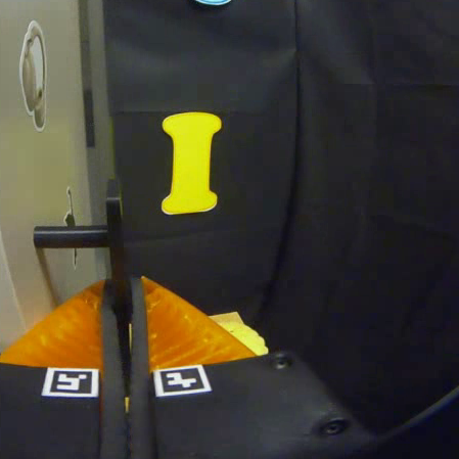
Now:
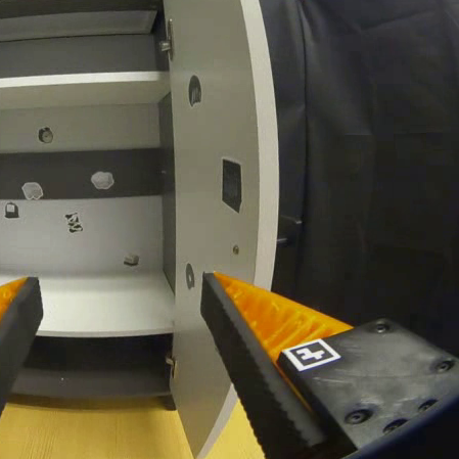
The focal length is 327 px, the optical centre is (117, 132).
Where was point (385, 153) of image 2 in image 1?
[388, 108]
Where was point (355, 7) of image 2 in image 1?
out of view
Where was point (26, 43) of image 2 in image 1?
out of view
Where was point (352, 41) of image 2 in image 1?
out of view
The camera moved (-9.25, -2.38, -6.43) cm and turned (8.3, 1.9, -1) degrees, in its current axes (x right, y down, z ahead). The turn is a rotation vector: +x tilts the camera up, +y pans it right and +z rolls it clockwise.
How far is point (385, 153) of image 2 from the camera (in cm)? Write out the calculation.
In image 1: (388, 108)
Lens distortion: too large to triangulate
Depth ≈ 47.5 cm
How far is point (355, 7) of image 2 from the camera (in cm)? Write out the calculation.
In image 1: out of view, so can't triangulate
Depth ≈ 52.7 cm
